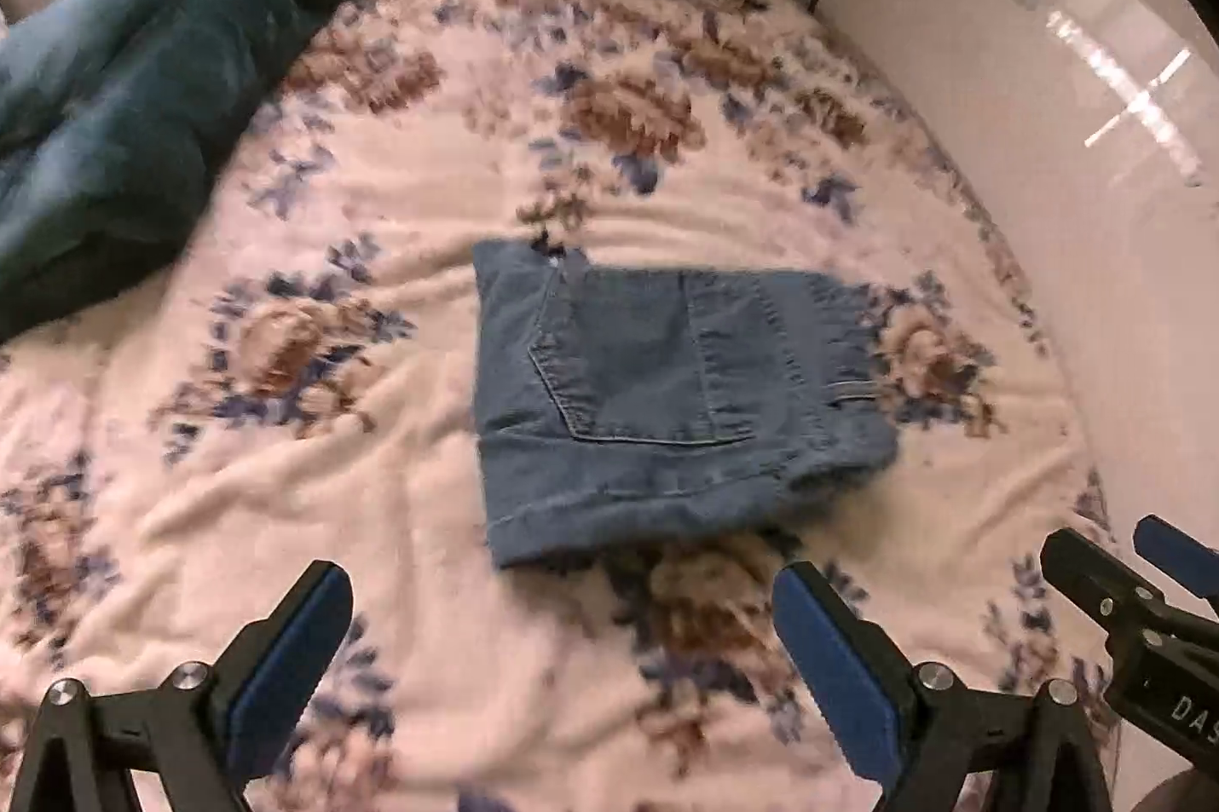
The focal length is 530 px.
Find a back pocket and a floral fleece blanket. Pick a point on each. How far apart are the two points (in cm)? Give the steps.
Back pocket: at (632, 359), depth ≈ 33.4 cm
Floral fleece blanket: at (599, 751), depth ≈ 27.1 cm
Offset across the image ≈ 24.1 cm
Depth offset = 33.4 − 27.1 = 6.3 cm
Straight-line distance = √(offset across the image² + depth offset²) = √(24.1² + 6.3²) = 24.9 cm
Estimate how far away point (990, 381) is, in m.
0.386
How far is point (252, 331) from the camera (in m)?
0.374
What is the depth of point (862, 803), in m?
0.245
